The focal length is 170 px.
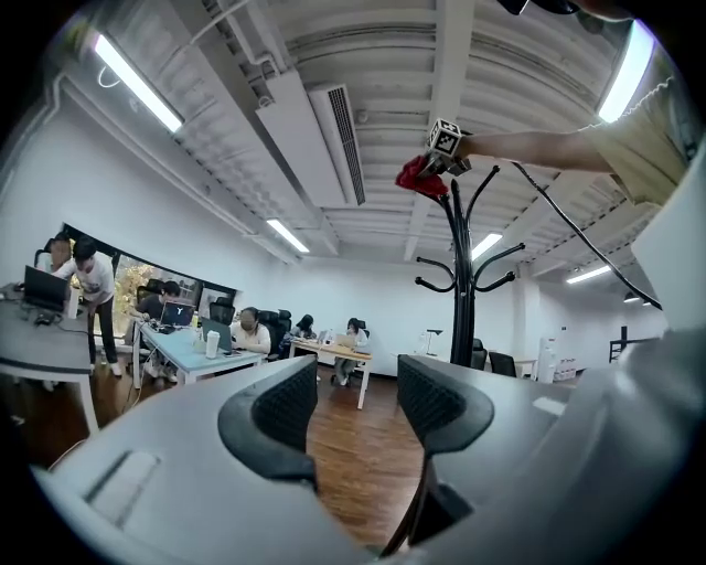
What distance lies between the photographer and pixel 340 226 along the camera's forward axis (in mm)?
3270

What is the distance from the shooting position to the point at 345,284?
376.7cm

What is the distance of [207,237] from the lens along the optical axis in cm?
237.4

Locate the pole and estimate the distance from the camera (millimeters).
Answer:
(461,297), 376 millimeters

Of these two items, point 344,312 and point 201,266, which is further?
point 344,312

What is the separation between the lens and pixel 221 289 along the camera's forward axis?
3056 millimetres

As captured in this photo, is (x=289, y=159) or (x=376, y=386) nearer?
(x=289, y=159)

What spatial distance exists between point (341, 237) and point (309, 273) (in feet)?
3.86

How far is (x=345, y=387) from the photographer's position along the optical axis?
2.62 metres

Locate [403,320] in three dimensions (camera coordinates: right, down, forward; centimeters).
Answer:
(99.9, 86.9, 333.4)

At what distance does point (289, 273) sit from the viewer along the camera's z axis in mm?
4140

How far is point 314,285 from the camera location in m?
3.90

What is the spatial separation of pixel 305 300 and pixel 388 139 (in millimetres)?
3481

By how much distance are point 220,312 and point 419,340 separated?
3.81 metres

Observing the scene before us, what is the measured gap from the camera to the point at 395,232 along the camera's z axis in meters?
3.09

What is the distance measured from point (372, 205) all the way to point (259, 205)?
216.6 centimetres

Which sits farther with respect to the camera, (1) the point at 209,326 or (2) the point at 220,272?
(2) the point at 220,272

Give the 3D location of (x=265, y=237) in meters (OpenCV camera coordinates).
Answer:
(-1.742, -0.798, 2.957)
